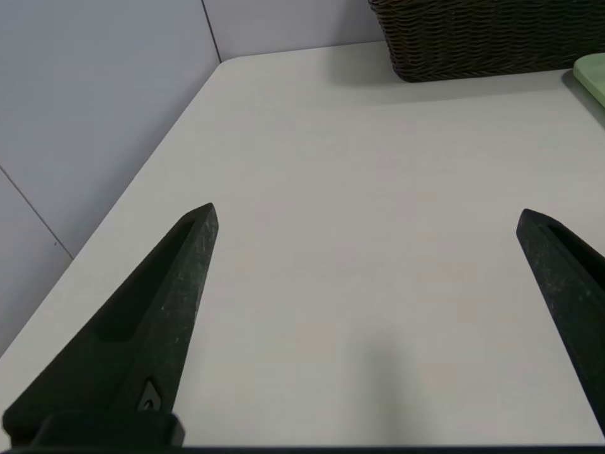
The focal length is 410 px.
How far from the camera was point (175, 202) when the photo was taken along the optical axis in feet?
1.139

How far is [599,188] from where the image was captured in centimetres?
26.6

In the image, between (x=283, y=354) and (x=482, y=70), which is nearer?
(x=283, y=354)

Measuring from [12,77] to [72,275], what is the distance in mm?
141

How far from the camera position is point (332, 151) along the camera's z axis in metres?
0.366

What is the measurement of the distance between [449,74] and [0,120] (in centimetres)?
40.1

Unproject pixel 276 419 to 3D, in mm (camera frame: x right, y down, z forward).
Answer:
(-12, 90, 191)

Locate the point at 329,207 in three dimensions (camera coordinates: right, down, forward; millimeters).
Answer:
(21, -14, 304)

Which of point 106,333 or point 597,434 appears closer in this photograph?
point 106,333

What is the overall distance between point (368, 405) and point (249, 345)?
0.074 m

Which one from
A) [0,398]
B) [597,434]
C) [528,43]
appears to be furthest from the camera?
[528,43]

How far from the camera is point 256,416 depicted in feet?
0.635

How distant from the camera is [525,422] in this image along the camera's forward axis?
0.545 feet

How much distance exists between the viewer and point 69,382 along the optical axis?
0.068m

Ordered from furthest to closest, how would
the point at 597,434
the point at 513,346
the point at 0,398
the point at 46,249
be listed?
the point at 46,249
the point at 0,398
the point at 513,346
the point at 597,434

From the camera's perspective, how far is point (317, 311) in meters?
0.234

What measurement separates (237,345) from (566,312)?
6.81 inches

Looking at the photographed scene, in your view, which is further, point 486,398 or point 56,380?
point 486,398

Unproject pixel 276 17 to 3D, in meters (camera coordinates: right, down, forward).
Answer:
(-0.036, -0.295, 0.577)

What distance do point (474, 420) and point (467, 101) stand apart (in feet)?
1.051

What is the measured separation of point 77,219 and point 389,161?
0.855ft

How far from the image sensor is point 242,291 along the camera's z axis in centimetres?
25.7

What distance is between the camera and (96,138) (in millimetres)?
368
